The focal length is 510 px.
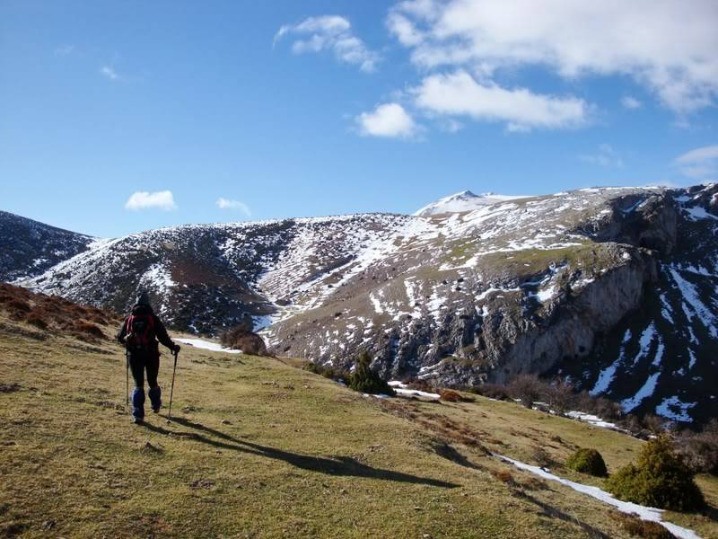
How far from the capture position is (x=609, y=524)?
53.7 feet

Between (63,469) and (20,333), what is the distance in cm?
1523

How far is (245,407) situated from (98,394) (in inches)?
220

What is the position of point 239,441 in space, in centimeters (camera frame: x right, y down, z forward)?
(-368, 527, 1557)

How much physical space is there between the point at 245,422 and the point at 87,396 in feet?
17.3

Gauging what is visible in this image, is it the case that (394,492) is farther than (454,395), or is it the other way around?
(454,395)

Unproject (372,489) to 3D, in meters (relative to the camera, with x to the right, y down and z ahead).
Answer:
(0.37, 5.83, 13.48)

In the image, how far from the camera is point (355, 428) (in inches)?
803

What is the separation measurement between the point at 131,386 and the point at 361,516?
1222 cm

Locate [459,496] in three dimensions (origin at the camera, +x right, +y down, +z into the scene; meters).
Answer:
(2.74, 6.20, 13.89)

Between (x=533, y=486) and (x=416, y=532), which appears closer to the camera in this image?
(x=416, y=532)

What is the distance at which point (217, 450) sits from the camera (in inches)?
554

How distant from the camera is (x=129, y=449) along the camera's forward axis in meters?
12.8

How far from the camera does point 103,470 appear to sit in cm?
1134

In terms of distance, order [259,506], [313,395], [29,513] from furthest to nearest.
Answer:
[313,395] > [259,506] > [29,513]

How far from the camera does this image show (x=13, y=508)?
29.5 ft

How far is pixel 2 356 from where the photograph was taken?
18.7m

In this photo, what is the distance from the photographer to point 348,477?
46.3 feet

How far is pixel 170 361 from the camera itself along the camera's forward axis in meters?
28.7

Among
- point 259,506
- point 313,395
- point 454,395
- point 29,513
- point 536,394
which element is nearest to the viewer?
point 29,513

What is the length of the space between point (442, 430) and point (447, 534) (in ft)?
52.6

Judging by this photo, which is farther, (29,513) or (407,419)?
(407,419)

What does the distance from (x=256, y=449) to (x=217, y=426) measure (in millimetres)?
2575
